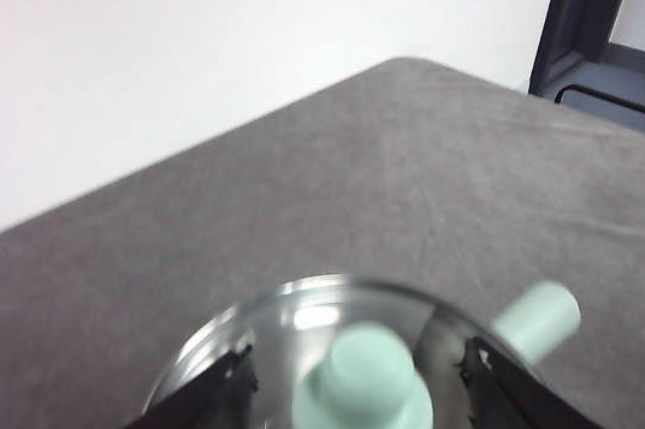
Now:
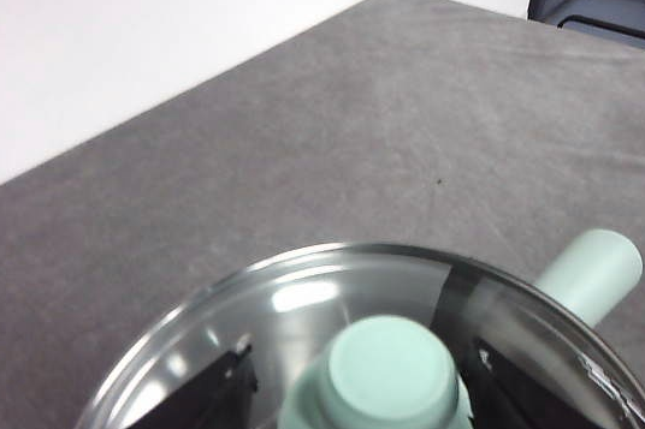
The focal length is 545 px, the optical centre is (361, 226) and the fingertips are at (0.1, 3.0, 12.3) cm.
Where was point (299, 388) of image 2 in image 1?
[308, 377]
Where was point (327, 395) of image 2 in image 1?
[329, 379]
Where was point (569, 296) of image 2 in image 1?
[517, 336]
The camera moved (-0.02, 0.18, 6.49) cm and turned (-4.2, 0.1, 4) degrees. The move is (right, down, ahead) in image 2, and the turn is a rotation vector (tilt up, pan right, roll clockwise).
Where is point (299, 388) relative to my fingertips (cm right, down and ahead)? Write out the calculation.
Match in image 1: (308, 377)
Lens distortion: small
Without the rotation = (308, 377) rotated by (4.2, -0.1, -4) degrees = (317, 338)
Parallax in y = 338 − 388 = -50 px
Pixels from centre = 338 − 226 = 112 px
Depth = (focal length × move down − pixels from centre × move ahead) / parallax = (545 × 0.18 − 112 × 6.49) / (-50) = (98.1 − 726.88) / (-50) = -628.78 / (-50) = 12.6 cm
Right of the camera = (x − centre x) × depth / focal length = (299 − 361) × 12.6 / 545 = -1.4 cm
Down from the camera = (y − centre y) × depth / focal length = (388 − 226) × 12.6 / 545 = 3.7 cm
From the fingertips = (right, down, depth) − fingertips = (-1.4, 3.7, 12.6) − (0.1, 3.0, 12.3) = (-1.5, 0.7, 0.3) cm
Between the fingers? yes
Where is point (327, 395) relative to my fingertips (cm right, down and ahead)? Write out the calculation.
Match in image 1: (329, 379)
Lens distortion: small
Without the rotation = (329, 379) rotated by (4.2, -0.1, -4) degrees = (338, 339)
Parallax in y = 339 − 395 = -56 px
Pixels from centre = 339 − 226 = 113 px
Depth = (focal length × move down − pixels from centre × move ahead) / parallax = (545 × 0.18 − 113 × 6.49) / (-56) = (98.1 − 733.37) / (-56) = -635.27 / (-56) = 11.3 cm
Right of the camera = (x − centre x) × depth / focal length = (327 − 361) × 11.3 / 545 = -0.7 cm
Down from the camera = (y − centre y) × depth / focal length = (395 − 226) × 11.3 / 545 = 3.5 cm
From the fingertips = (right, down, depth) − fingertips = (-0.7, 3.5, 11.3) − (0.1, 3.0, 12.3) = (-0.8, 0.5, -1.0) cm
Between the fingers? yes
